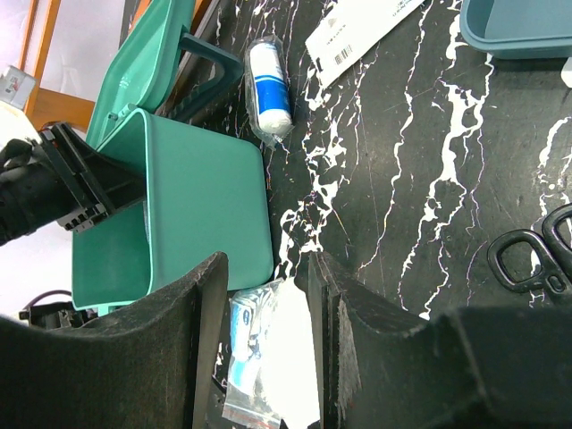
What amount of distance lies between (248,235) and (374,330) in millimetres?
254

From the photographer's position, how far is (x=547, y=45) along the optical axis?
0.559 feet

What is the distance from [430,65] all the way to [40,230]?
78.1 cm

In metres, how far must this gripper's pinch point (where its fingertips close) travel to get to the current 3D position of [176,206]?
0.138

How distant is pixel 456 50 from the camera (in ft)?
0.746

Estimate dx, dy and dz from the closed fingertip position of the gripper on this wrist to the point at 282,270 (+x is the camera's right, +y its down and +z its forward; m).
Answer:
(0.005, 0.033, 0.183)

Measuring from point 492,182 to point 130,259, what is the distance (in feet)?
1.308

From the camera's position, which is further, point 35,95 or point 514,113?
point 35,95

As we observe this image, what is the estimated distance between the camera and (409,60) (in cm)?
25.1

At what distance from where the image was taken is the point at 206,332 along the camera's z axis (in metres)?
0.106

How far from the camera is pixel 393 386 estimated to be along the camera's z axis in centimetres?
5.5

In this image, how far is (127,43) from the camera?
0.442 meters

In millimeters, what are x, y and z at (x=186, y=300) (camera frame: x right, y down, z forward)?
(-25, 21, 89)

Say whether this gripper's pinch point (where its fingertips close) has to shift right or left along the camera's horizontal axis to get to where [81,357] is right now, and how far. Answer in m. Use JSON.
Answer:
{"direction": "left", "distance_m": 0.019}

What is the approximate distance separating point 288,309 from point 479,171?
0.188 meters

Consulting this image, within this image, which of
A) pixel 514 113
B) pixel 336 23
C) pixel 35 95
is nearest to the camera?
pixel 514 113

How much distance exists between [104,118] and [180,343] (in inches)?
17.40

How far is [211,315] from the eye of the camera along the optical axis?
4.56 inches

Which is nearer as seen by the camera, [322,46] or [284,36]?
[322,46]

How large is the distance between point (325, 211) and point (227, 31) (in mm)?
272

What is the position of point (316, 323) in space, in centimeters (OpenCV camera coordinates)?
(1.1, 3.8, 12.7)

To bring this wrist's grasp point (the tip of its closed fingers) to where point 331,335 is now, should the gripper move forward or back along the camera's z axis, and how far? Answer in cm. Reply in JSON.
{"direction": "back", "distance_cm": 5.4}

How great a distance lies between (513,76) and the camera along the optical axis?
0.667 ft

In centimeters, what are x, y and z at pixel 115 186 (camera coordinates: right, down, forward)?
(-17.5, -3.2, 35.8)

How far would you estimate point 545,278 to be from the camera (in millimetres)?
184

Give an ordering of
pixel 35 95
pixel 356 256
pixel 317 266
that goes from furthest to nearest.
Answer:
pixel 35 95 > pixel 356 256 > pixel 317 266

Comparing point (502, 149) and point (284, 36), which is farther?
point (284, 36)
